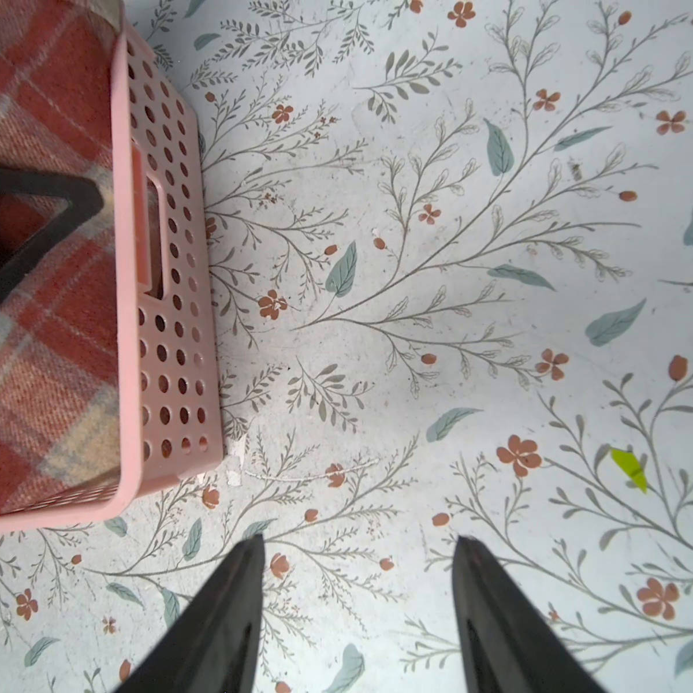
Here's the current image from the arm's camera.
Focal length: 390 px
Q: The distance from the gripper fingertips to the pink basket at x=170, y=427 is what? Roughly is fine.
A: about 13 cm
